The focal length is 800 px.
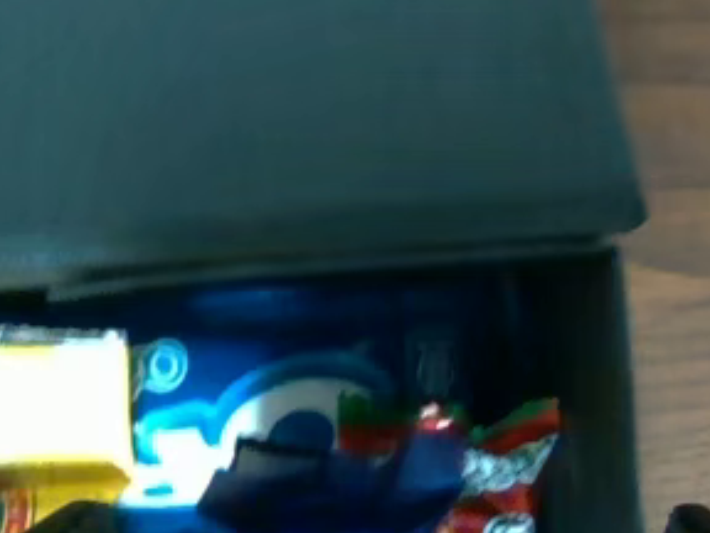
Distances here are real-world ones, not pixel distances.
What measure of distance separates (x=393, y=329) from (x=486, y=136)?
0.053m

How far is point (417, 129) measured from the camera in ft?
0.361

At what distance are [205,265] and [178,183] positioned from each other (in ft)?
0.039

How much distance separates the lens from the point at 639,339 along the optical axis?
7.31 inches

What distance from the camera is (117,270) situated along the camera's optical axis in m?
0.106

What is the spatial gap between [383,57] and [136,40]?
3.6cm

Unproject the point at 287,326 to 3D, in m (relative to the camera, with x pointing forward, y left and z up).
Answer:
(0.151, 0.013, -0.011)

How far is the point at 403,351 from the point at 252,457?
34 millimetres

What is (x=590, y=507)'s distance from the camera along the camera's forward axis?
128 millimetres

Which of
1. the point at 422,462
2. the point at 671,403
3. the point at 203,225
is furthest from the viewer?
the point at 671,403

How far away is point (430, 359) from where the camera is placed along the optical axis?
0.498ft

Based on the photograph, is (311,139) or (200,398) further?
(200,398)

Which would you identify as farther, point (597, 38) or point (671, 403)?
point (671, 403)

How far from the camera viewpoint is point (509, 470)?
136 millimetres

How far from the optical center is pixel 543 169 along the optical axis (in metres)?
0.107

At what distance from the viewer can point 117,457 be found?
14.1cm

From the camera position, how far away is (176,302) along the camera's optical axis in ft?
0.503

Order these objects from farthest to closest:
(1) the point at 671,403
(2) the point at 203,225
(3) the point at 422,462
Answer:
(1) the point at 671,403, (3) the point at 422,462, (2) the point at 203,225

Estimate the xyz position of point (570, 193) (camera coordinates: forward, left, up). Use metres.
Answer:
(0.105, -0.029, 0.010)

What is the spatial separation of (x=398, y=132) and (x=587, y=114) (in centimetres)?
2.7

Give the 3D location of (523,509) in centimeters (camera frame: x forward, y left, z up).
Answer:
(13.5, -2.9, -4.1)

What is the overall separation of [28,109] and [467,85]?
6.2 cm

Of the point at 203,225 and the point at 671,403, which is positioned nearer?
the point at 203,225
